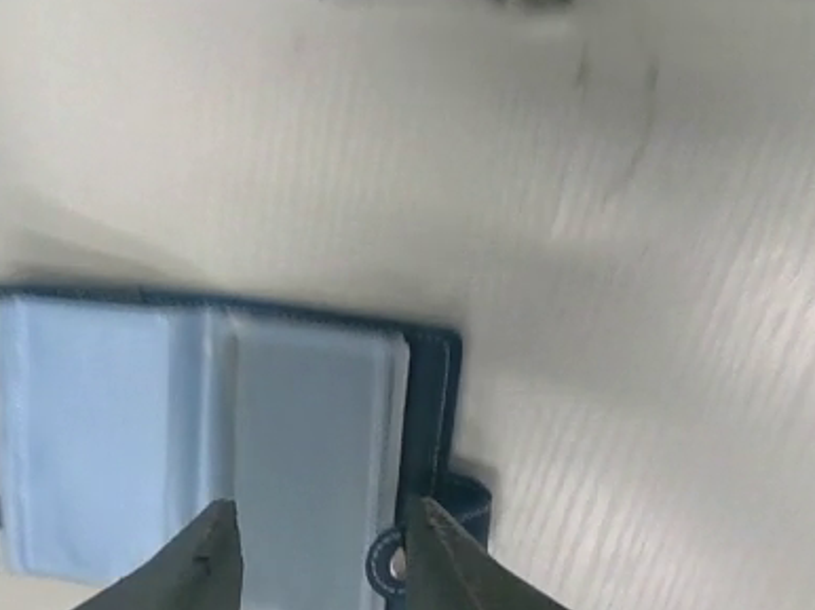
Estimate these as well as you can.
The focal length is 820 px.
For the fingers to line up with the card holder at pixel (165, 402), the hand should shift 50 millimeters to the left.
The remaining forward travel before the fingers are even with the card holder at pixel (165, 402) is 80 millimeters.
